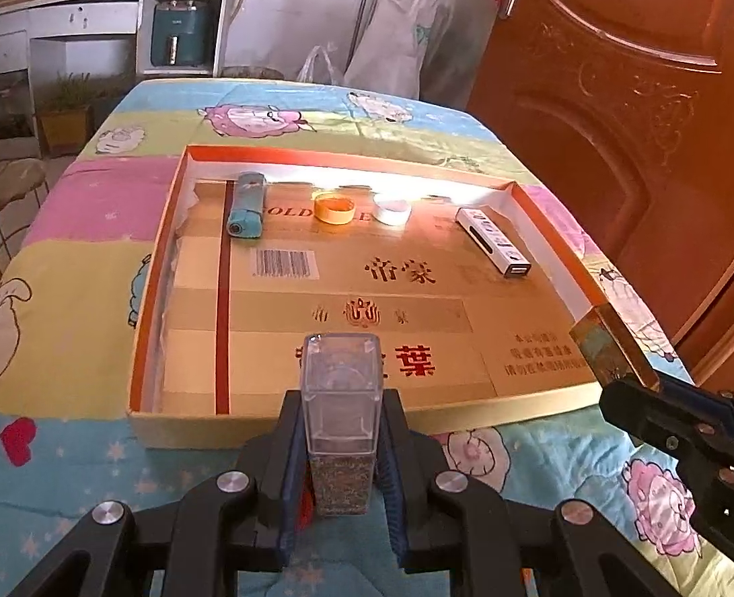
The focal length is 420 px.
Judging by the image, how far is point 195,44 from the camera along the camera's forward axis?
132.0 cm

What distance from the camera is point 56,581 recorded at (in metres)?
0.043

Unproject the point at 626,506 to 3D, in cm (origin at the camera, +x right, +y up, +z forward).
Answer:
(15.3, -12.1, 18.4)

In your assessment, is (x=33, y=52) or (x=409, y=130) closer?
(x=409, y=130)

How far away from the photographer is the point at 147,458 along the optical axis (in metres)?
0.151

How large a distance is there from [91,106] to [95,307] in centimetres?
170.8

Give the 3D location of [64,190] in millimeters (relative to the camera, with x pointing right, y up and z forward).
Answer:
(-240, 86, 256)

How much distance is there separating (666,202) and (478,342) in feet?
1.749

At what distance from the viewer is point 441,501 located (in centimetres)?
7.6

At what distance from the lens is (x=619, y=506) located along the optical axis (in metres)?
0.184

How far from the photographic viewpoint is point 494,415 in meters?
0.195

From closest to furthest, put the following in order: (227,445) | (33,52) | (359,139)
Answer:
(227,445)
(359,139)
(33,52)

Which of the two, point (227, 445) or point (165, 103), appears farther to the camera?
point (165, 103)

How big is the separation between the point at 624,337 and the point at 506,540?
118mm

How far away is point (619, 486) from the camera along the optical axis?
195mm

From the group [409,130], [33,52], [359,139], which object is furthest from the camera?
[33,52]

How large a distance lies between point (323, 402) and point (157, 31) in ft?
5.737

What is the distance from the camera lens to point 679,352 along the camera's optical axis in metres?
0.542

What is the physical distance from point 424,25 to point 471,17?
293 millimetres

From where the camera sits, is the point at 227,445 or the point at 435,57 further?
the point at 435,57

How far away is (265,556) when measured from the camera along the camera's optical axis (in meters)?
0.067

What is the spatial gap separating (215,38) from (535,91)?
4.050 ft

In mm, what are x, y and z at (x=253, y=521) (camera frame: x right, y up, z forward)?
(-22, -45, 73)
